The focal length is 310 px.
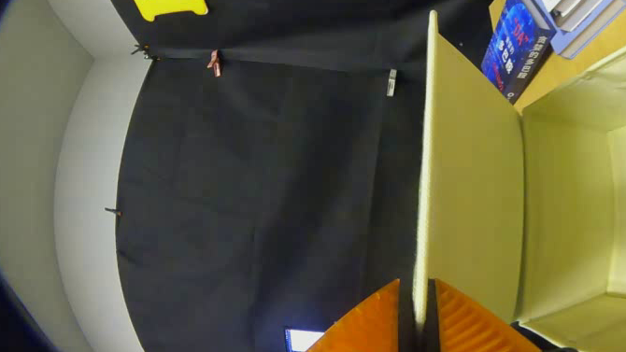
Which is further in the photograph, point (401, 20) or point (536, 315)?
point (401, 20)

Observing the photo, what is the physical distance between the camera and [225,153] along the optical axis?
108.0 cm

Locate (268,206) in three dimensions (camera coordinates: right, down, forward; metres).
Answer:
(-0.155, 0.118, 1.038)

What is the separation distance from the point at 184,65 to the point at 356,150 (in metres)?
0.853

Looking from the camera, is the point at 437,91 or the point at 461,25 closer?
the point at 437,91

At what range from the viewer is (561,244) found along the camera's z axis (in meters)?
0.237

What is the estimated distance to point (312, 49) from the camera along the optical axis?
1044mm

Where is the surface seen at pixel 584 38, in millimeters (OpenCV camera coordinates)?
(389, -245, 281)

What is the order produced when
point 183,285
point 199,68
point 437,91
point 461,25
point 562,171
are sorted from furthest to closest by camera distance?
point 199,68, point 183,285, point 461,25, point 562,171, point 437,91

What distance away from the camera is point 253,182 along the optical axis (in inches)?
41.50

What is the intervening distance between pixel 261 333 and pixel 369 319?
1064mm

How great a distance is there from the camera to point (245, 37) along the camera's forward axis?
104.0 centimetres

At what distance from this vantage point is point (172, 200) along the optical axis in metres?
1.061

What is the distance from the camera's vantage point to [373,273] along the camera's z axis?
98.0 centimetres

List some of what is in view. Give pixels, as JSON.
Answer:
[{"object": "lid", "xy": [468, 182]}]

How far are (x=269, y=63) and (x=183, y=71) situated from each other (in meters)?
0.394

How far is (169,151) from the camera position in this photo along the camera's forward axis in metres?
1.098

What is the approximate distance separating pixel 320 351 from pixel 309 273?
957mm
